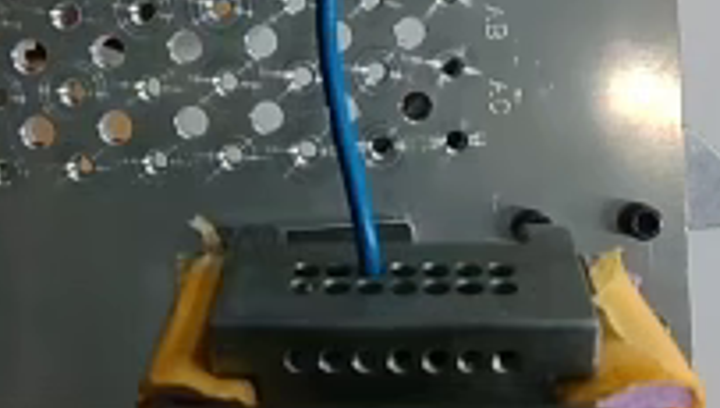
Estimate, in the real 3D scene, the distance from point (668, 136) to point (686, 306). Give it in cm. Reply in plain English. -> The distance is about 4.7 cm.
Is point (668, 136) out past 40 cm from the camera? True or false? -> False
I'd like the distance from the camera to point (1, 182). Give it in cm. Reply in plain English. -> Depth: 28.4 cm.
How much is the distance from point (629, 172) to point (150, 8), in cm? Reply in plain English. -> Straight line: 13.5 cm.
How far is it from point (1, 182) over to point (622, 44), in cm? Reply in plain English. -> About 16.9 cm.
